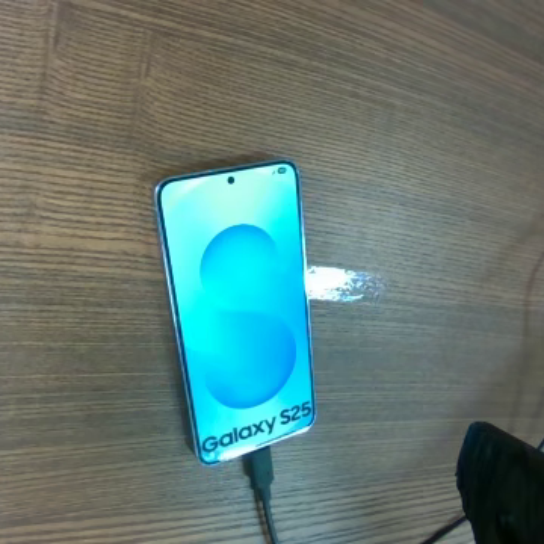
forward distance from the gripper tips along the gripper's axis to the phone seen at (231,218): 14.0 cm
